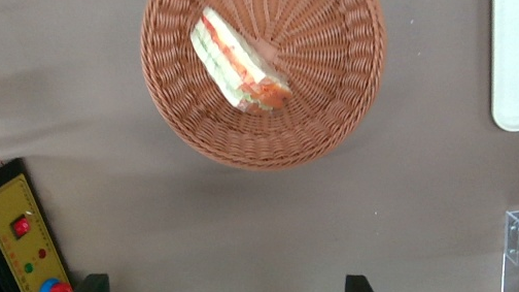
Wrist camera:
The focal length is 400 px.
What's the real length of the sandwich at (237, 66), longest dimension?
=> approximately 5.6 inches
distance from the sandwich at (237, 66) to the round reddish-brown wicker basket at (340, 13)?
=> approximately 6.5 inches
